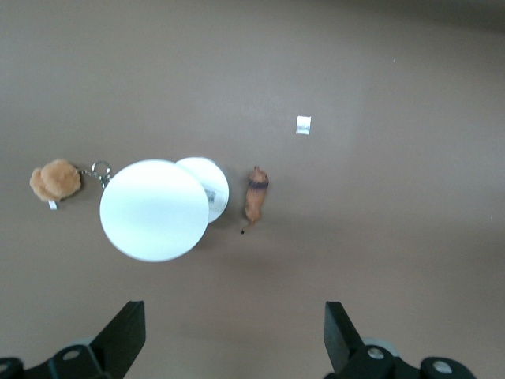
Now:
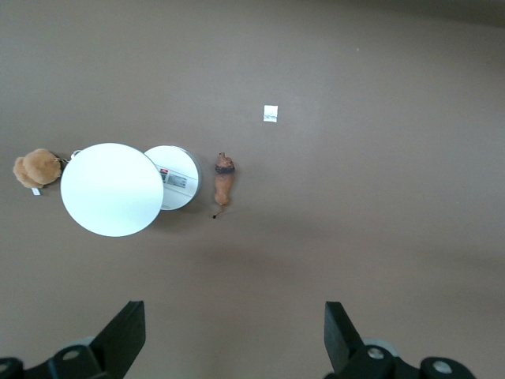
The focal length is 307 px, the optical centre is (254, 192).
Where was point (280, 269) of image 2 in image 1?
[310, 286]
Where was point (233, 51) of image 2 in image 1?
[266, 60]
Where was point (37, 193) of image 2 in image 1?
[54, 207]
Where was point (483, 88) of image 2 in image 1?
out of view
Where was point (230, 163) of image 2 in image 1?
[265, 178]
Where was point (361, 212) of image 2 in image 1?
[394, 227]
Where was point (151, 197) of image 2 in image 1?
[197, 218]
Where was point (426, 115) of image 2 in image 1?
[462, 129]
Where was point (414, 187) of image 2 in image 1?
[448, 202]
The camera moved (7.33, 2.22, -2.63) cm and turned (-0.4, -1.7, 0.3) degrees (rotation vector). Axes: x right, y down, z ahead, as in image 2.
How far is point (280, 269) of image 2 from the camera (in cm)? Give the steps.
Same point in image 1: (310, 286)
Lens distortion: small
With the camera's turn undone = (310, 286) rotated by (0.4, 1.7, -0.3) degrees = (320, 284)
Shift in x = 320 - 280 = 40 px
Pixels from centre = 320 - 254 = 66 px
Depth = (focal length * move right - pixels from centre * move ahead) / shift = (307 * 7.33 - 66 * (-2.63)) / 40 = (2250.31 - (-173.58)) / 40 = 2423.89 / 40 = 60.6 cm
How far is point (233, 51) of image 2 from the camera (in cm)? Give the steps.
Same point in image 1: (266, 60)
Lens distortion: small
With the camera's turn undone = (266, 60) rotated by (0.4, 1.7, -0.3) degrees = (274, 57)
Shift in x = 274 - 233 = 41 px
Pixels from centre = 274 - 254 = 20 px
Depth = (focal length * move right - pixels from centre * move ahead) / shift = (307 * 7.33 - 20 * (-2.63)) / 41 = (2250.31 - (-52.6)) / 41 = 2302.91 / 41 = 56.2 cm
